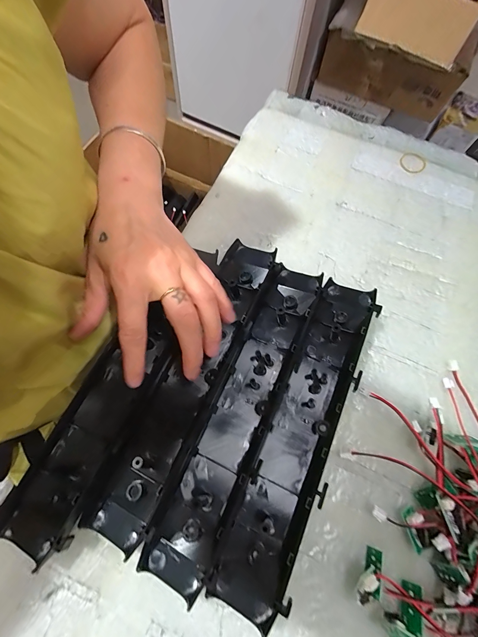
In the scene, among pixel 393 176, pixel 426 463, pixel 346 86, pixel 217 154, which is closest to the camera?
pixel 426 463

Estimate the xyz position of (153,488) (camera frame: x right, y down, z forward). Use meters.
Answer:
(-0.067, 0.134, 0.230)

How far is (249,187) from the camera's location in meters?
0.350

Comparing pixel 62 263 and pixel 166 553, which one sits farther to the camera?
pixel 166 553

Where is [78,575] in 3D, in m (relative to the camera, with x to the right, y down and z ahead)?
(-0.116, 0.187, 0.212)

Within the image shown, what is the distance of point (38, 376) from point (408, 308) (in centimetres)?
34.0

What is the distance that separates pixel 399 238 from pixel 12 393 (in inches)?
15.42

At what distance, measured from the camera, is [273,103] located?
39.9 centimetres

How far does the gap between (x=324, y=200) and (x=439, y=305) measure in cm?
17.1

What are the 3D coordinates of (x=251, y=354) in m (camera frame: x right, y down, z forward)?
(0.012, 0.034, 0.270)

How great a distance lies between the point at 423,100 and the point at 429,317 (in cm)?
119.6

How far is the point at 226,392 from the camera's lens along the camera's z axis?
260mm

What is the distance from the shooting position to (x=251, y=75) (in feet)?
5.940

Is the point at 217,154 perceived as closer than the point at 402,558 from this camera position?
No

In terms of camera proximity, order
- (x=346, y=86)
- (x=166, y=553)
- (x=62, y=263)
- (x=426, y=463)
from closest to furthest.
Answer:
(x=62, y=263)
(x=166, y=553)
(x=426, y=463)
(x=346, y=86)

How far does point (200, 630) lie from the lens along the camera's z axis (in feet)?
0.676

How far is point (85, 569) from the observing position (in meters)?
0.214

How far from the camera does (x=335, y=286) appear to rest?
0.977 feet

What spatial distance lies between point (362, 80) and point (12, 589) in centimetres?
172.2

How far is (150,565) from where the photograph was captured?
0.212m

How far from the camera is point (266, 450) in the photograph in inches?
9.72

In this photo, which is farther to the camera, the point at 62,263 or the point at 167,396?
the point at 167,396

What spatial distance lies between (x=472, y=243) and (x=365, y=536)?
0.313m
